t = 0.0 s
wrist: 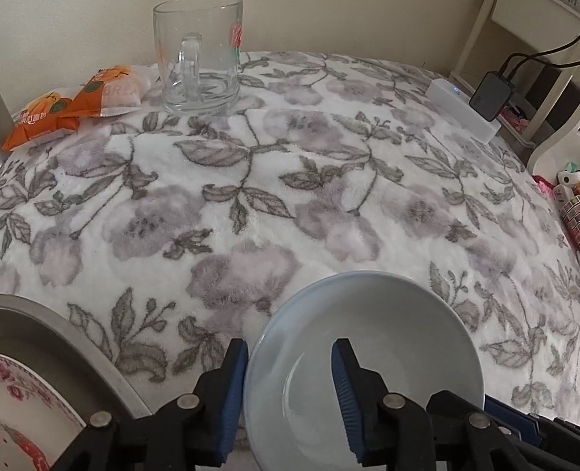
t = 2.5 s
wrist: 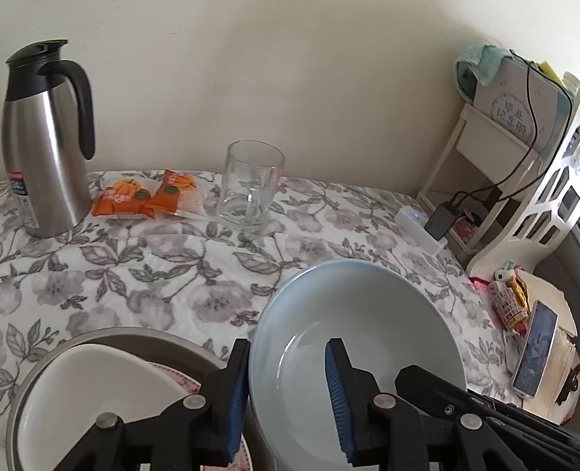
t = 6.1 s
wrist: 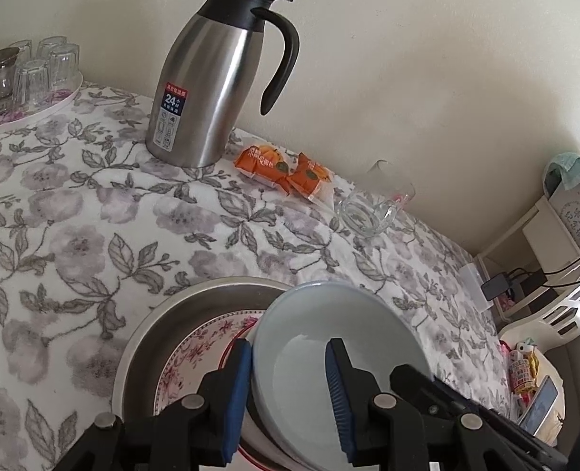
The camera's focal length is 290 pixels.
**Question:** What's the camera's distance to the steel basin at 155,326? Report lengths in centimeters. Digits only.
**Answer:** 18.7

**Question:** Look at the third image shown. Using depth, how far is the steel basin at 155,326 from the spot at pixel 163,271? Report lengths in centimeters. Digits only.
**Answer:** 10.6

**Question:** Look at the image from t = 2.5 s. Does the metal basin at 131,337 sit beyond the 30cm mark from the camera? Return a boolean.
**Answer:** false

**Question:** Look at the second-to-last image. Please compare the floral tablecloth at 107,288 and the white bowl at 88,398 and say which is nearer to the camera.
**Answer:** white bowl

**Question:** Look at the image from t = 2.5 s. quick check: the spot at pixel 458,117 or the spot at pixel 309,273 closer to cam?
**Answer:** spot at pixel 309,273

